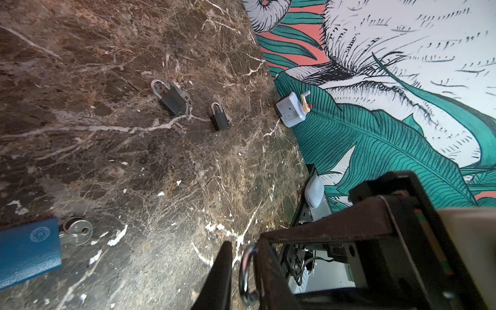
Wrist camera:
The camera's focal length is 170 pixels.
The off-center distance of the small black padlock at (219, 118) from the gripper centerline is 0.04m left.
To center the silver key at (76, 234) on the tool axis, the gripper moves 0.14m left and 0.04m down.
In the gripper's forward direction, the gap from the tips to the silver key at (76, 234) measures 0.04m.
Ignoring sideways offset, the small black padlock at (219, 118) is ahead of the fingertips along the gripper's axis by 0.25m.
